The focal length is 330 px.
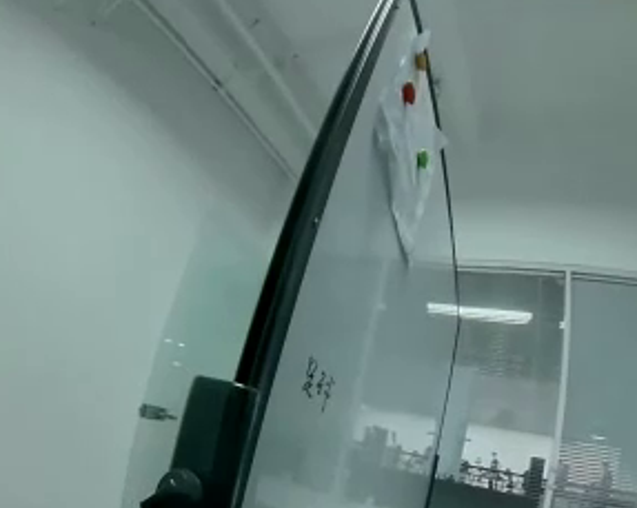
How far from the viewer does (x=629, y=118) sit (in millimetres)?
1939

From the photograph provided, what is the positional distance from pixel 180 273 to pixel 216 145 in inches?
37.89

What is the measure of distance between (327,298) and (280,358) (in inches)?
2.59

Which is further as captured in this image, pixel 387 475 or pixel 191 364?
pixel 191 364

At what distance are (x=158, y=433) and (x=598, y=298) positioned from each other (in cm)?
277.0

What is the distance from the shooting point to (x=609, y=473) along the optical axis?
42.08 inches

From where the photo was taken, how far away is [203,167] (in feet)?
7.847

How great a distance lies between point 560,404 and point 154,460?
2388 mm

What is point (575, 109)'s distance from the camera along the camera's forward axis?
211.0 centimetres

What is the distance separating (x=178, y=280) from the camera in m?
2.140

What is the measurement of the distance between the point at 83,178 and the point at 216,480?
7.011 feet

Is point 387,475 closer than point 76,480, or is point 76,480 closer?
point 387,475

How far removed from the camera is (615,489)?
3.305 feet

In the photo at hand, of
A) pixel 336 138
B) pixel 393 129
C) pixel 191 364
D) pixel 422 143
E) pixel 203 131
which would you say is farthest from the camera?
pixel 203 131

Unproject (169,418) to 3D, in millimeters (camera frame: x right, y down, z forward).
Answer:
(-954, 946, 1833)

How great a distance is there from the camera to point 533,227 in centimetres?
197.0

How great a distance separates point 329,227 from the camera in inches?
9.38

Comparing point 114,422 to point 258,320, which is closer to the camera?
point 258,320

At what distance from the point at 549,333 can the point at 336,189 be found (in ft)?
6.295

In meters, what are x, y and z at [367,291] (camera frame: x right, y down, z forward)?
(0.044, 0.033, 0.309)

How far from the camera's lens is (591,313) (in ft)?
5.120

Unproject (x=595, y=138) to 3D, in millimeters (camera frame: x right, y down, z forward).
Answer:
(1945, -1012, 2117)

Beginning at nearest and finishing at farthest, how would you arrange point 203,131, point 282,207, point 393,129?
1. point 393,129
2. point 203,131
3. point 282,207
